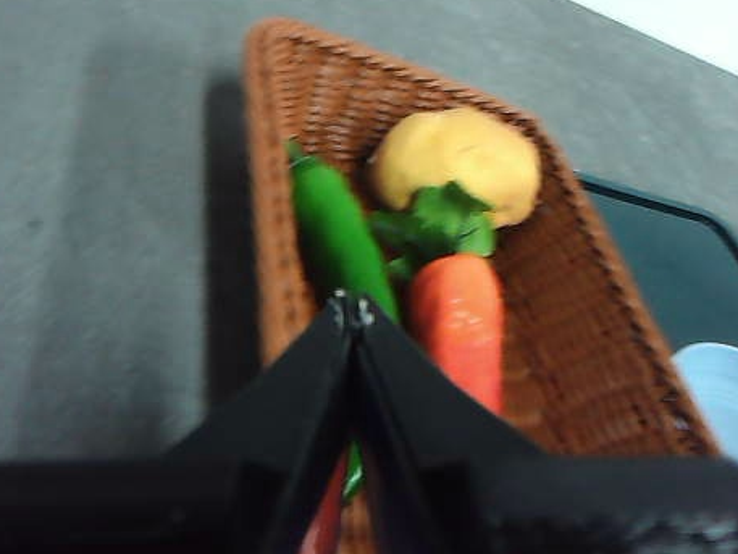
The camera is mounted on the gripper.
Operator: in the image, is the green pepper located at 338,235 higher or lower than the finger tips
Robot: higher
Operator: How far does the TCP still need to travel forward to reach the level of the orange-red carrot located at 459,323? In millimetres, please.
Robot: 144 mm
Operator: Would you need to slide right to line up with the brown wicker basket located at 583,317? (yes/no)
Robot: yes
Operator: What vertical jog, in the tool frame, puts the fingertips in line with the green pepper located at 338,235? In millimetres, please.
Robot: down: 63 mm
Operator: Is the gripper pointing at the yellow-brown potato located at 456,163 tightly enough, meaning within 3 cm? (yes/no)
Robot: no
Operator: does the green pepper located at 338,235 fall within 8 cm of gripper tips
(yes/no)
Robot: no
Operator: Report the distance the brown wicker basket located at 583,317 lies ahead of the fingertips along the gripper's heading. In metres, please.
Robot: 0.189 m
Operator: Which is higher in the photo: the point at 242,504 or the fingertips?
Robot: the fingertips
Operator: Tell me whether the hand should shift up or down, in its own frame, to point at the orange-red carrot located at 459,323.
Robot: down
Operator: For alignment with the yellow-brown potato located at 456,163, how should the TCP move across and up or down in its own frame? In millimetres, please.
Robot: right: 50 mm, down: 49 mm
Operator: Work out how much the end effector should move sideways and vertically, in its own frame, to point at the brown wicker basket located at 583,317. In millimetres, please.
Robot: right: 110 mm, down: 117 mm
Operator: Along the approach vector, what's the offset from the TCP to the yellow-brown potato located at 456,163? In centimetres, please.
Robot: 21.7 cm
